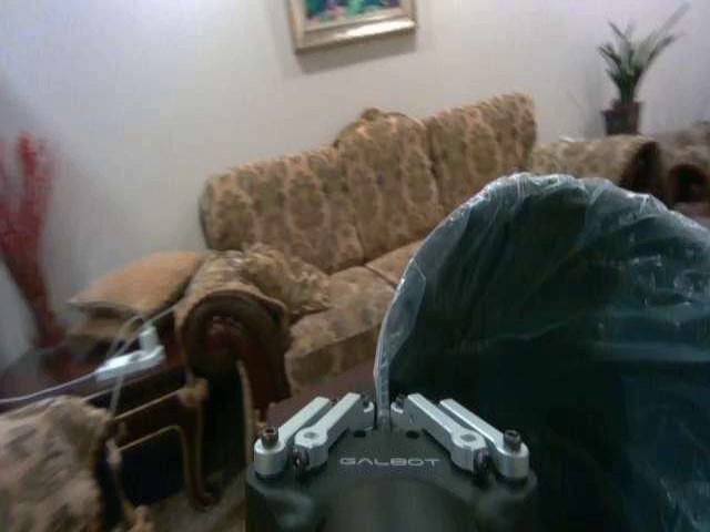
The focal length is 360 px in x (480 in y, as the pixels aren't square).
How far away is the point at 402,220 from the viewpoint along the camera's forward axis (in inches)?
80.56

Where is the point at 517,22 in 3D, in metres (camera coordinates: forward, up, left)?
(2.558, 1.324, -1.122)

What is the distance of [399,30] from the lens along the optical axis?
226.6 centimetres

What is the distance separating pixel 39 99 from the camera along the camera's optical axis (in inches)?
68.40

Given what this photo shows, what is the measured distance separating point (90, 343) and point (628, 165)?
104.08 inches

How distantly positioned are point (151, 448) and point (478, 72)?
251.7cm

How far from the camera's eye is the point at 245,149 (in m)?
2.078

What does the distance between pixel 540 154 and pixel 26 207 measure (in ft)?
9.015

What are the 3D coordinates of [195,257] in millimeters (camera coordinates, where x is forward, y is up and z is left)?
(1752, 44, 802)

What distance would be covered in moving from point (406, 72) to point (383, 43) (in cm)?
20.4

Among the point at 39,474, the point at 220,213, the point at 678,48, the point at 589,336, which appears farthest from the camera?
the point at 678,48

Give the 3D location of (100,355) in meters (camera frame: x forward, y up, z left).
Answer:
(1.484, -0.267, 1.080)

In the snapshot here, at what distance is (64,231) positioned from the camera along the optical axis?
72.49 inches

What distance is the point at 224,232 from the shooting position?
5.858 ft

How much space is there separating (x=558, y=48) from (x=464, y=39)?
83.6 cm

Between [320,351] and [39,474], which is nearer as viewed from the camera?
[39,474]

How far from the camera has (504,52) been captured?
2.557 meters

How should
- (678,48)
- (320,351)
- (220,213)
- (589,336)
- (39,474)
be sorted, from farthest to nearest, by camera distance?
1. (678,48)
2. (220,213)
3. (320,351)
4. (39,474)
5. (589,336)

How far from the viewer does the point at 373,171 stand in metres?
2.024

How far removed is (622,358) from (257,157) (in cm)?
206.7

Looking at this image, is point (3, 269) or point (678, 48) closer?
point (3, 269)

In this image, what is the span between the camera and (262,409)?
134.7 centimetres
